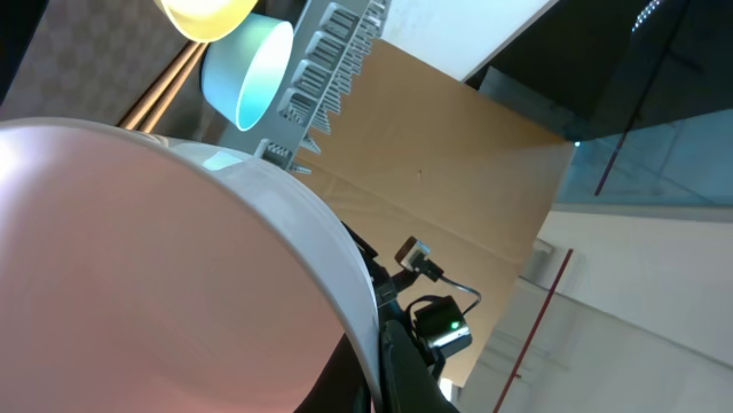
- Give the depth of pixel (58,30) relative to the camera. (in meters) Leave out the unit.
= 0.191
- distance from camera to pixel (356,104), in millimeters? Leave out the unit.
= 1048
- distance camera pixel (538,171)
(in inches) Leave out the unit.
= 45.4
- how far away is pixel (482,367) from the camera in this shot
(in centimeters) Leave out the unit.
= 447.4
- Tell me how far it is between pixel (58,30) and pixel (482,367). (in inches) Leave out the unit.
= 196.1
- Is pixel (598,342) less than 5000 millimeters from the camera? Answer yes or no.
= Yes.
